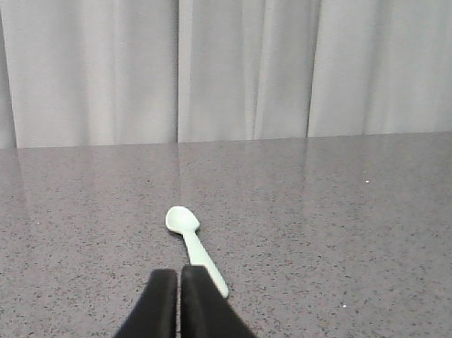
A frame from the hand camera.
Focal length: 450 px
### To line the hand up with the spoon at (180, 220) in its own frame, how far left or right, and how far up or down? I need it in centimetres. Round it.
Right 1 cm and down 13 cm.

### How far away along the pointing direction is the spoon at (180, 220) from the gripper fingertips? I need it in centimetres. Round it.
30 cm.

